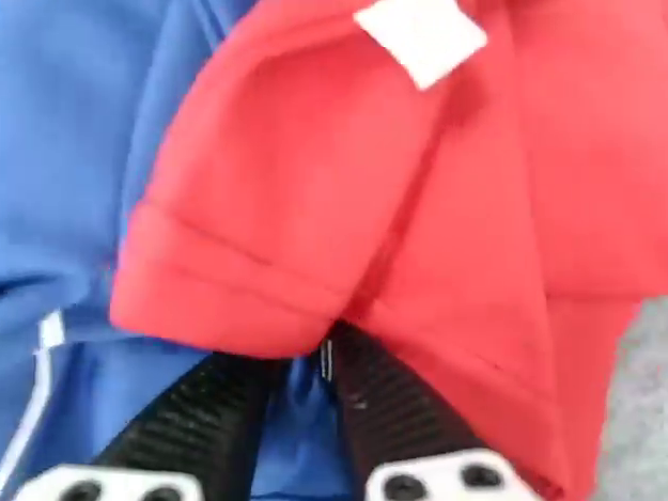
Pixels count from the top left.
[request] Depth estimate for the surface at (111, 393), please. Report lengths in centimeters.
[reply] 11.9
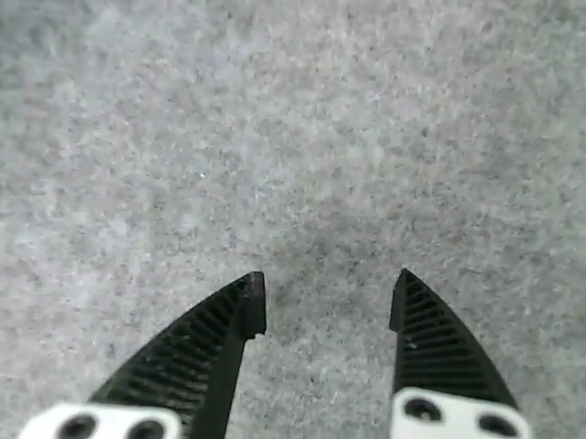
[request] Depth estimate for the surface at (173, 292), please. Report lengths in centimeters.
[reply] 13.5
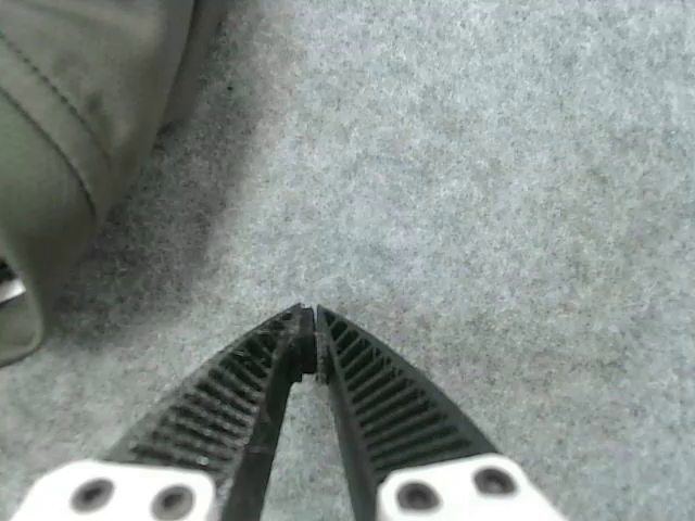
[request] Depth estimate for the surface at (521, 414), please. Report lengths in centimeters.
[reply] 14.0
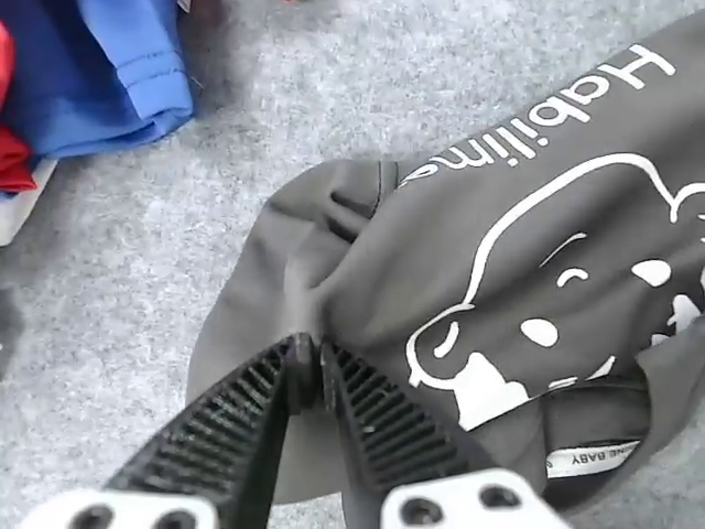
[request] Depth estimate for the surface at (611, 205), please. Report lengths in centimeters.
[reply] 15.2
